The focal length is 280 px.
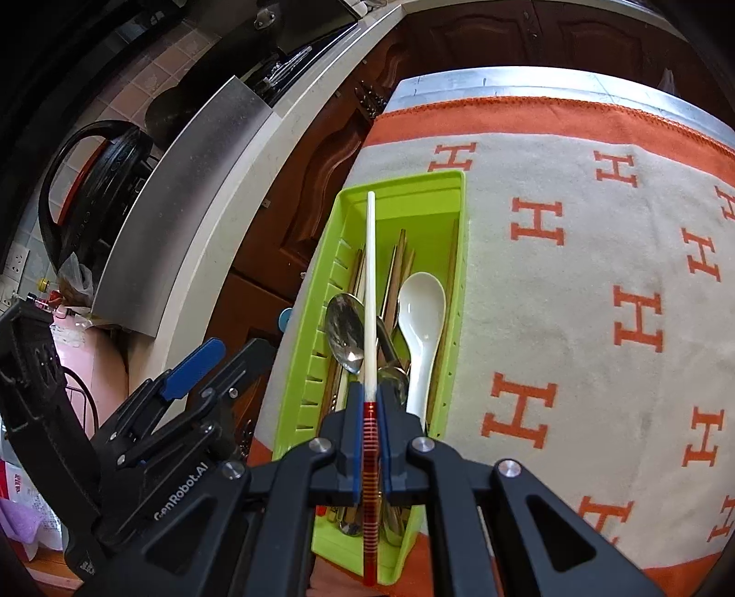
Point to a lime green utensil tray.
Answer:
[453,294]

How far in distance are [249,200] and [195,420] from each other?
0.25 meters

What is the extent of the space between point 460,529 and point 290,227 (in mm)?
379

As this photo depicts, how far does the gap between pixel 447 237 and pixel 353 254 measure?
0.09 metres

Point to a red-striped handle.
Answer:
(370, 475)

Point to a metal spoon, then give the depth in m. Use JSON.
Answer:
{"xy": [343, 331], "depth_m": 0.217}

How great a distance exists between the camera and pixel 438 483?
0.06 metres

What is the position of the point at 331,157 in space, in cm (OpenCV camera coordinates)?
(-5.9, -25.4, 39.4)

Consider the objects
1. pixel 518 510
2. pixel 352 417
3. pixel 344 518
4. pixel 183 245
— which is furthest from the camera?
pixel 183 245

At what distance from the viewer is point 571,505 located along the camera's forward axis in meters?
0.12

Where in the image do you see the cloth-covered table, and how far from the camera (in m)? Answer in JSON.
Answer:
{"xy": [574, 276], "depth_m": 0.165}

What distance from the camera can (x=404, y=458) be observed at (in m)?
0.08

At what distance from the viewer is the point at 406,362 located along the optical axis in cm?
19.7

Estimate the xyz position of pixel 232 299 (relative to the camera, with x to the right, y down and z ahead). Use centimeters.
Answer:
(-16.2, -2.0, 30.6)

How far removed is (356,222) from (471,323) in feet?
0.47

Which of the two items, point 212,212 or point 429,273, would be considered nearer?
point 429,273

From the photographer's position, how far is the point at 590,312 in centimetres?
15.2

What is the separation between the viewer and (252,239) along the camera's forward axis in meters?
0.31

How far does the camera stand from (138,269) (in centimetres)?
22.7

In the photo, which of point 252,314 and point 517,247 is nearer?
point 517,247

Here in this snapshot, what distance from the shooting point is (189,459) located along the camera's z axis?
0.08 metres

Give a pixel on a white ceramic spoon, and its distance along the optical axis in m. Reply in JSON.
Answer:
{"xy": [421, 312], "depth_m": 0.205}
